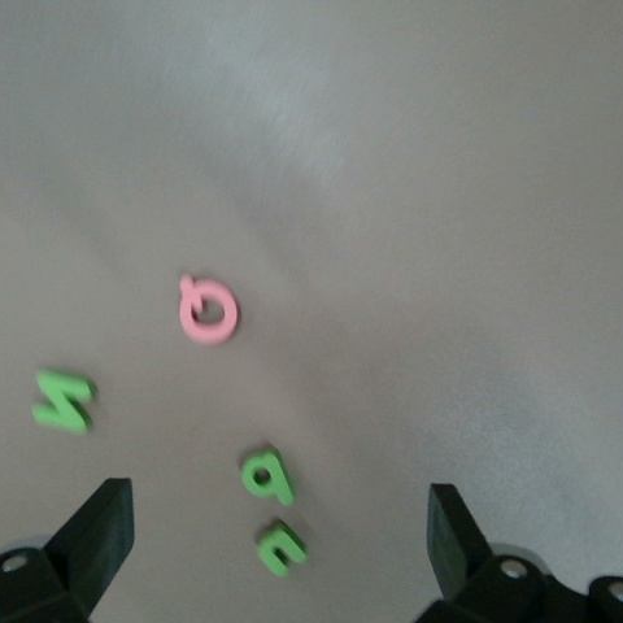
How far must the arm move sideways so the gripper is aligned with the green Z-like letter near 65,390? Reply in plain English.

Compared with the fingertips, the green Z-like letter near 65,390 sits off to the side by 0.134 m left.

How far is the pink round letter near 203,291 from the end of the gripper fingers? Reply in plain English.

The pink round letter near 203,291 is located 0.146 m from the end effector's fingertips.

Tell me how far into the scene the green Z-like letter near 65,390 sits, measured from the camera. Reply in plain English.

The distance from the camera to the green Z-like letter near 65,390 comes out to 0.291 m.

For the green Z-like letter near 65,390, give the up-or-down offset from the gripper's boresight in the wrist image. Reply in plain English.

To bring the jaws onto the green Z-like letter near 65,390 vertically in the wrist view, the gripper should travel 0.009 m up.

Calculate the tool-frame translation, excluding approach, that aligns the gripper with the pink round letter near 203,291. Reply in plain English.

In the gripper frame, pointing the fingers straight at the pink round letter near 203,291 calls for a shift of 0.050 m left and 0.066 m up.

